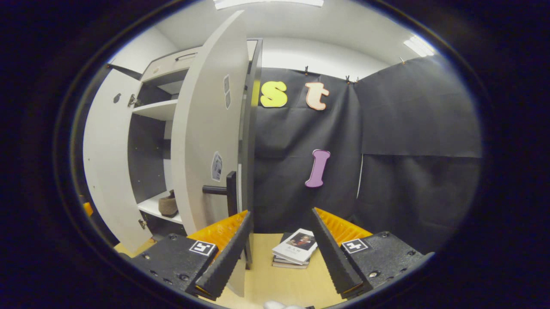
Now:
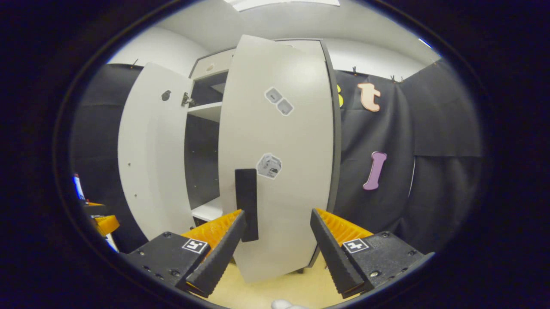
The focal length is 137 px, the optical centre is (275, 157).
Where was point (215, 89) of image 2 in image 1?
[161, 88]
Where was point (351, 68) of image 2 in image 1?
[303, 67]
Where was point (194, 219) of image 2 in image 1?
[141, 212]
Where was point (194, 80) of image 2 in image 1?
[142, 81]
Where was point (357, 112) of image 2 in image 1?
[300, 110]
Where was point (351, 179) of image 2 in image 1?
[292, 176]
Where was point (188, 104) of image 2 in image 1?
[133, 105]
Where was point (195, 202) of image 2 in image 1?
[140, 196]
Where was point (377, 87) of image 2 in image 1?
[327, 87]
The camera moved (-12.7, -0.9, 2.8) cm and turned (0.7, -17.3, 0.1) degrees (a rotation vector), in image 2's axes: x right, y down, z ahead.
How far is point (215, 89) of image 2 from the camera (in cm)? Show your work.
Same point in image 1: (161, 88)
Lens distortion: too large to triangulate
Estimated depth ≈ 51.3 cm
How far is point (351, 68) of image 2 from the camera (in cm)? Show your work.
Same point in image 1: (303, 67)
Lens distortion: too large to triangulate
Estimated depth ≈ 74.7 cm
